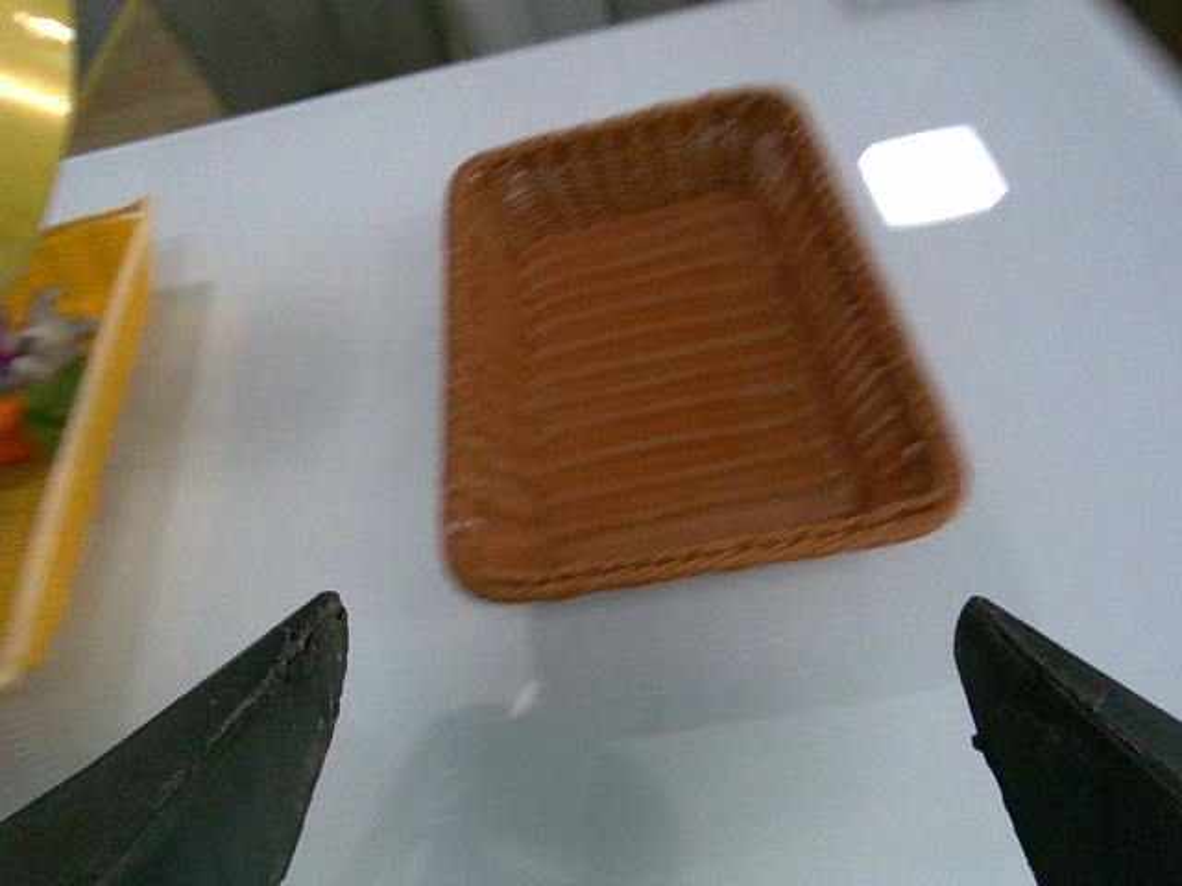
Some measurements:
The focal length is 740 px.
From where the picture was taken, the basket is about 462 mm away.
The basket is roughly 242 mm across.
